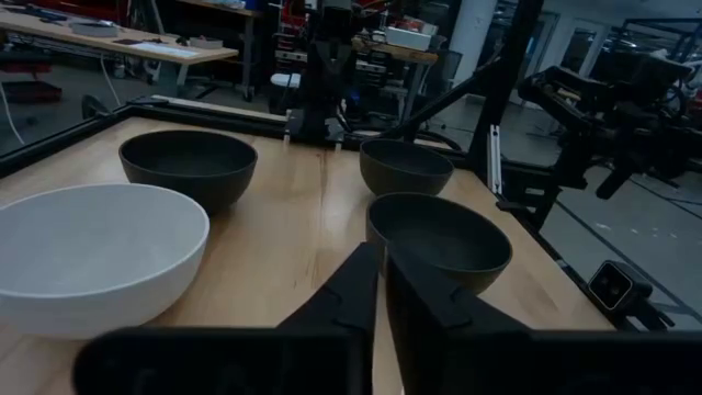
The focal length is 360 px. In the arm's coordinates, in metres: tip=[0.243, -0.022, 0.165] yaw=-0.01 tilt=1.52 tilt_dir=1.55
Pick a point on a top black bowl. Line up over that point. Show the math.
Top black bowl: at (398, 175)
Spot straight below the gripper: below the picture
Offset right in the picture ≈ 0.067 m
Offset up in the picture ≈ 0.373 m
Picture right, in the arm's axes = (cos(yaw), sin(yaw)) = (cos(-0.01), sin(-0.01)) = (1.000, -0.010)
Picture up, in the arm's axes = (-sin(yaw), cos(yaw)) = (0.010, 1.000)
Move = offset right × picture right + offset up × picture up = 0.067 × (1.000, -0.010) + 0.373 × (0.010, 1.000) = (0.071, 0.372) m
Goal = tip + move = (0.243, -0.022) + (0.071, 0.372) = (0.314, 0.350) m
Distance to move = √(0.071² + 0.372²) = 0.379 m
Lined up before the move (within 0.02 m)? 0.379 ≥ 0.02, so no
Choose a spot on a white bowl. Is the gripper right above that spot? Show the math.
White bowl: at (103, 241)
Spot straight below the gripper: below the picture
Offset right in the picture ≈ -0.208 m
Offset up in the picture ≈ 0.174 m
Picture right, in the arm's axes = (cos(yaw), sin(yaw)) = (cos(-0.01), sin(-0.01)) = (1.000, -0.010)
Picture up, in the arm's axes = (-sin(yaw), cos(yaw)) = (0.010, 1.000)
Move = offset right × picture right + offset up × picture up = -0.208 × (1.000, -0.010) + 0.174 × (0.010, 1.000) = (-0.206, 0.176) m
Goal = tip + move = (0.243, -0.022) + (-0.206, 0.176) = (0.037, 0.154) m
Distance to move = √((-0.206)² + 0.176²) = 0.271 m
Lined up (within 0.02 m)? 0.271 ≥ 0.02, so no
